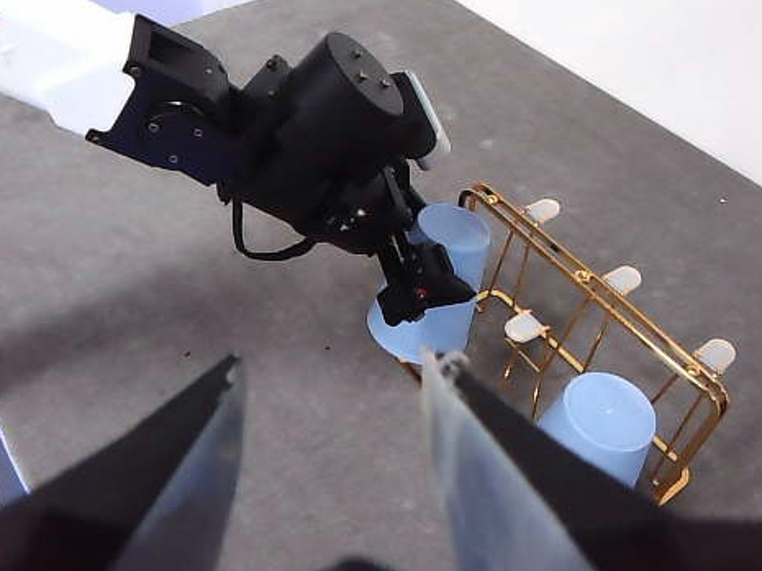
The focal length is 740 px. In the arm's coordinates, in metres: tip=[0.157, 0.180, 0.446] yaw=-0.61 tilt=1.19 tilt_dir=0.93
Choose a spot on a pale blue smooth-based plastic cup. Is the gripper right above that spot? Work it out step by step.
Pale blue smooth-based plastic cup: at (602, 419)
Going straight down, the gripper lands: below the picture
Error right in the picture ~ 0.179 m
Error up in the picture ~ 0.181 m
Picture right, in the arm's axes = (cos(yaw), sin(yaw)) = (cos(-0.61), sin(-0.61)) = (0.820, -0.573)
Picture up, in the arm's axes = (-sin(yaw), cos(yaw)) = (0.573, 0.820)
Move = error right * picture right + error up * picture up = 0.179 * (0.820, -0.573) + 0.181 * (0.573, 0.820) = (0.250, 0.046) m
New position = tip + move = (0.157, 0.180) + (0.250, 0.046) = (0.407, 0.226) m
Length of the move = sqrt(0.250**2 + 0.046**2) = 0.254 m
Lined up (within 0.02 m)? 0.254 >= 0.02, so no
